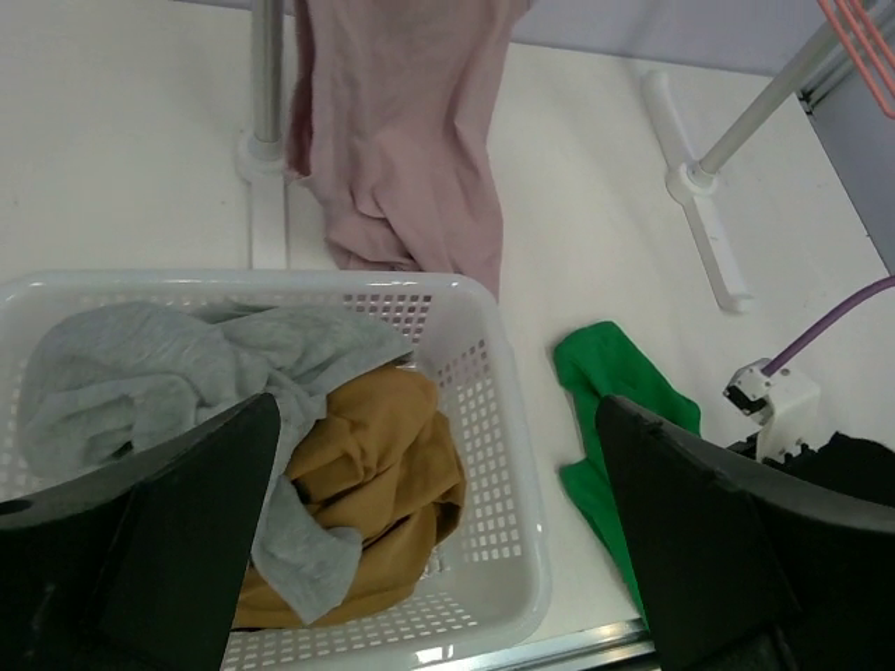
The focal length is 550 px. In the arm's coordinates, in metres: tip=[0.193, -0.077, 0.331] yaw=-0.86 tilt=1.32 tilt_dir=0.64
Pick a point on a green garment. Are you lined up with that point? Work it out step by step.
Green garment: at (616, 378)
Where the gripper would land, going straight down: (356, 516)
Offset right in the image ≈ 0.258 m
Offset up in the image ≈ 0.156 m
Image right, in the arm's axes = (cos(yaw), sin(yaw)) = (cos(-0.86), sin(-0.86)) = (0.652, -0.758)
Image up, in the arm's axes = (-sin(yaw), cos(yaw)) = (0.758, 0.652)
Move = offset right * image right + offset up * image up = 0.258 * (0.652, -0.758) + 0.156 * (0.758, 0.652) = (0.286, -0.094) m
New position = tip + move = (0.193, -0.077) + (0.286, -0.094) = (0.479, -0.171) m
Length of the move = sqrt(0.286^2 + (-0.094)^2) = 0.301 m
Lined up (within 0.02 m)? 0.301 >= 0.02, so no
